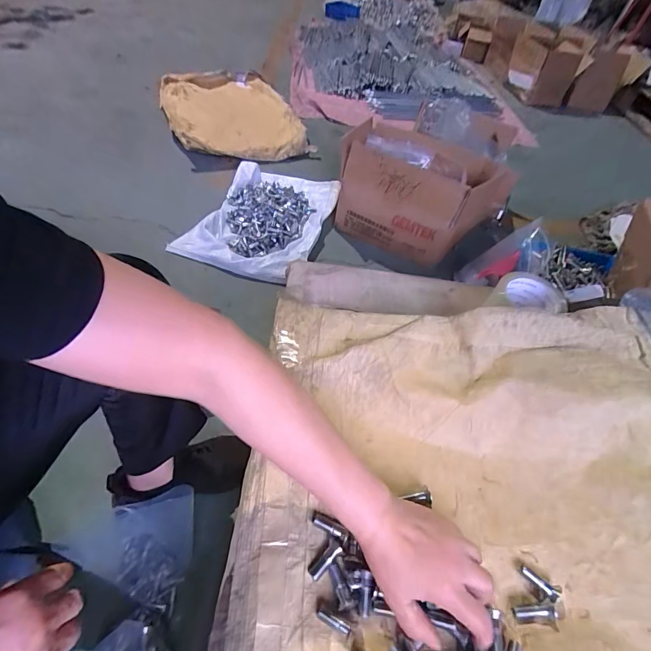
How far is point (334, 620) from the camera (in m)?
0.320
